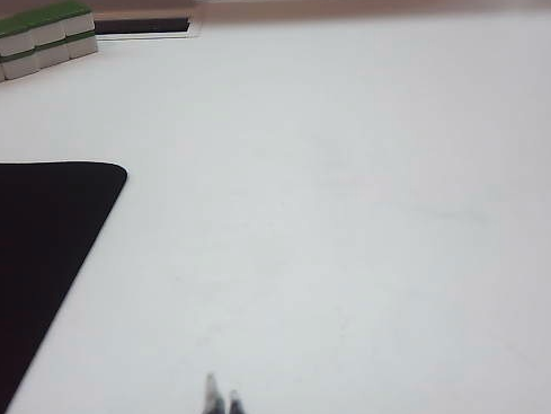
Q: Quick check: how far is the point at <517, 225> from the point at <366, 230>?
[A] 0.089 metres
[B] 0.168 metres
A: A
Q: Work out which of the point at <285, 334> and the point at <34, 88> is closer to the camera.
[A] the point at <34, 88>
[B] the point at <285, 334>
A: B
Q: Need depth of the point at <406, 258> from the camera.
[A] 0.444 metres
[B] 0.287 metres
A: B
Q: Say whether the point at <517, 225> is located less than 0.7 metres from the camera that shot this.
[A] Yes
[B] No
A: A
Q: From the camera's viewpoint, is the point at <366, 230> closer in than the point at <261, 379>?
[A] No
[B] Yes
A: A
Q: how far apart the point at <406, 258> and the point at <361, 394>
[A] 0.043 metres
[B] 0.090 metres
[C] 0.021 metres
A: B
